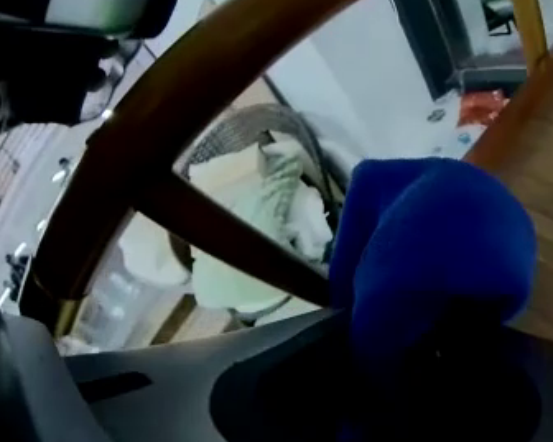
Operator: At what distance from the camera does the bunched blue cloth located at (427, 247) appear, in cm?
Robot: 7.1 cm.
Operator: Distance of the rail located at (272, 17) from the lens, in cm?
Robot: 6.5 cm.
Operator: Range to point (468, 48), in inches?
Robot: 19.3 in.
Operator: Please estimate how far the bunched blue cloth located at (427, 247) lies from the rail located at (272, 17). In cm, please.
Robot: 9.0 cm.
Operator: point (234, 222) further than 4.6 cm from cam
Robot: Yes.
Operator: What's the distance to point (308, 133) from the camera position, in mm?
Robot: 570 mm.
